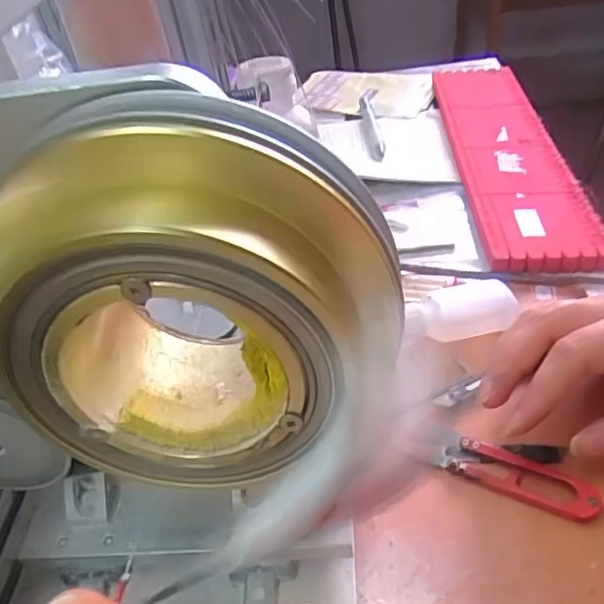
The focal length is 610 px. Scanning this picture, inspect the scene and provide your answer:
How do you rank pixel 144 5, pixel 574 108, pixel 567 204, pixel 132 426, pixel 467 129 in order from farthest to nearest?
pixel 574 108 > pixel 467 129 > pixel 567 204 > pixel 144 5 > pixel 132 426

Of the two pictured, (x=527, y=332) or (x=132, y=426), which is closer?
(x=132, y=426)

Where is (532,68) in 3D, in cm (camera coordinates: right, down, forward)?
(67.4, -67.3, 183.5)

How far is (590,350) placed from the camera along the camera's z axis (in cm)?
26.0

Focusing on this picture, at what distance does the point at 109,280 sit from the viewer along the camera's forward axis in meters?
0.140

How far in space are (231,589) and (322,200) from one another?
17.7cm

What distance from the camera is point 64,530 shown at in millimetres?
251

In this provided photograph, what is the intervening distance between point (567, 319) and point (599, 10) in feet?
5.634

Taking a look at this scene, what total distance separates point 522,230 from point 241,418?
0.316 meters

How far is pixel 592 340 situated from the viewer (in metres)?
0.262

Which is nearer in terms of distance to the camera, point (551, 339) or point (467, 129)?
point (551, 339)

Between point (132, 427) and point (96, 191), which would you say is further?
point (132, 427)

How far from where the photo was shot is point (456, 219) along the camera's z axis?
476mm

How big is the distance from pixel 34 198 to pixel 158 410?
0.227 feet

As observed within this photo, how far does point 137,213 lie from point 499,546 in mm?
216

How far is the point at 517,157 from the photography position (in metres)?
0.512

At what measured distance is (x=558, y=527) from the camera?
0.869 feet

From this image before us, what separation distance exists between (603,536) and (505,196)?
27.5cm

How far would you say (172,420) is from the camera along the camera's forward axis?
0.590 ft

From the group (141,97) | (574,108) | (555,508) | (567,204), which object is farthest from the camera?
(574,108)

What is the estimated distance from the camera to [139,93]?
0.501ft

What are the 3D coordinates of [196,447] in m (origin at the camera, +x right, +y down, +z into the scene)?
(-0.032, 0.045, 0.181)

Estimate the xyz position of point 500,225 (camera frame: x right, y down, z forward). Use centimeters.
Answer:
(14.0, -5.3, 43.2)
